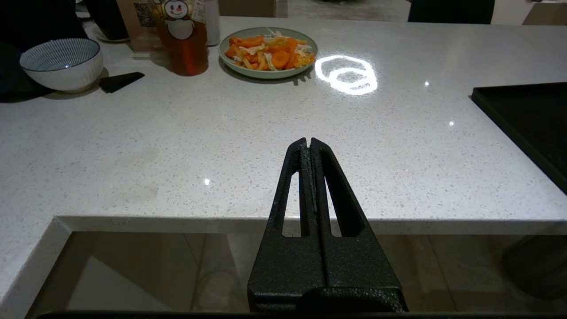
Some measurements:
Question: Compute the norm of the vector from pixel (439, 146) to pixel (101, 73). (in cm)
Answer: It's about 61.8 centimetres.

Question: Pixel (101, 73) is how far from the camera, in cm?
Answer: Approximately 54.9 centimetres.

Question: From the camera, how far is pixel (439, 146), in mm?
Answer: About 442 millimetres.

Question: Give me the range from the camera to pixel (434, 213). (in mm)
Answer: Its depth is about 359 millimetres.

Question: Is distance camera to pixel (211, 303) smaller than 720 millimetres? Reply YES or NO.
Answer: NO

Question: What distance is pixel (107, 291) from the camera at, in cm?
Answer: Pixel (107, 291) sits about 49.3 centimetres away.

